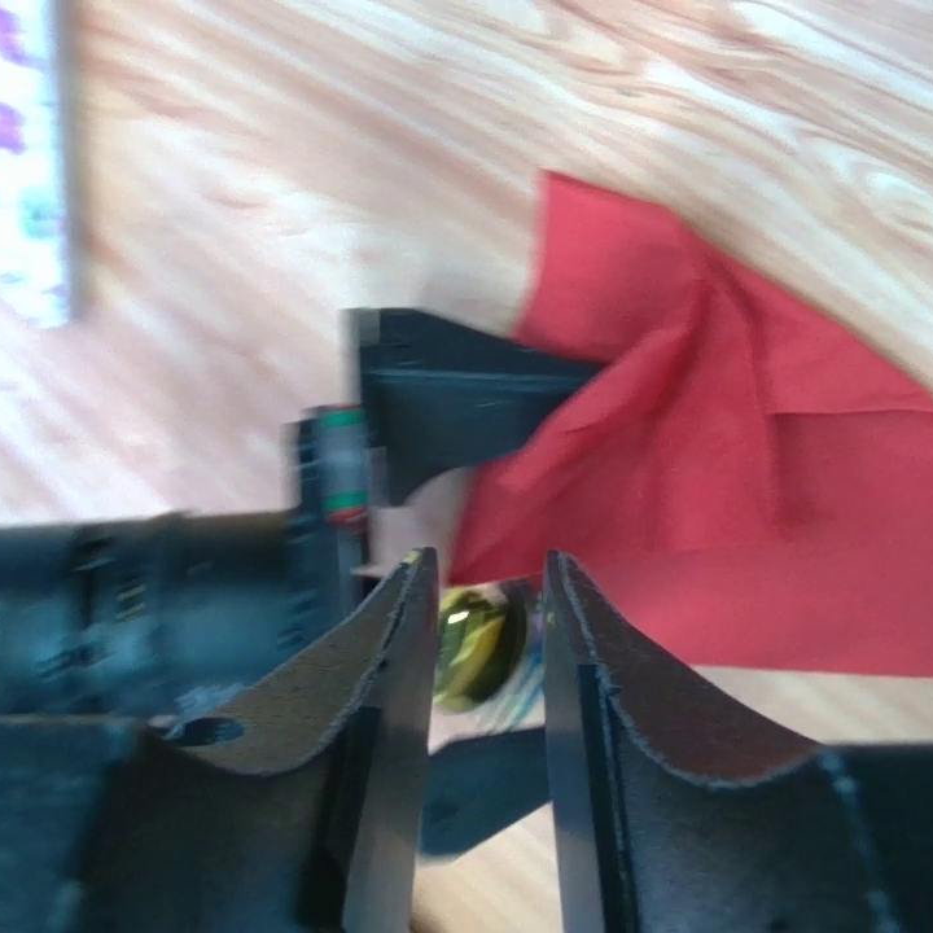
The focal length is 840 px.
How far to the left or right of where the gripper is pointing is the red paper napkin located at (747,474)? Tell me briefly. 7.1 centimetres right.
